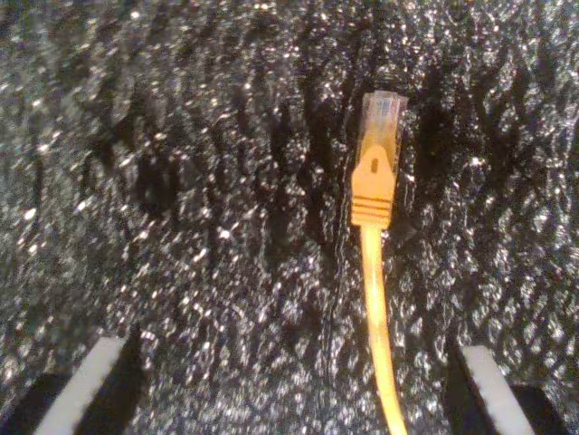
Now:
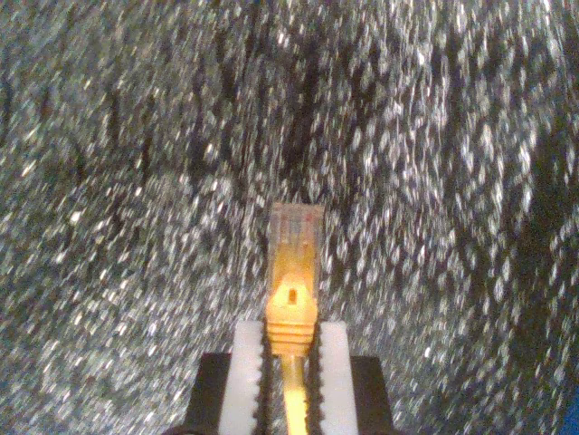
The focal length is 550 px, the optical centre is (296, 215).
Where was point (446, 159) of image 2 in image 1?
out of view
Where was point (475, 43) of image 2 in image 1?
out of view
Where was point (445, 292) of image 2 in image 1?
out of view
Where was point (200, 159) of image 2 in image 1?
[282, 233]
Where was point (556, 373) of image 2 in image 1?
out of view
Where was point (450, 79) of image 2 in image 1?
out of view
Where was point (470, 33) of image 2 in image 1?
out of view
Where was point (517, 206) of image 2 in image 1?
out of view
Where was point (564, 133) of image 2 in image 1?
out of view
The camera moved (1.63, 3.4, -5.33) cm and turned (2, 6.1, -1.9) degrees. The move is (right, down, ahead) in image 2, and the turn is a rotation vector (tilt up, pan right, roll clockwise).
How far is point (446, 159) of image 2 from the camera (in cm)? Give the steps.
Same point in image 1: out of view, so can't triangulate
Estimated depth ~ 24.3 cm
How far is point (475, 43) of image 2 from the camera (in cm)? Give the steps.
Same point in image 1: out of view, so can't triangulate
Estimated depth ~ 22.4 cm
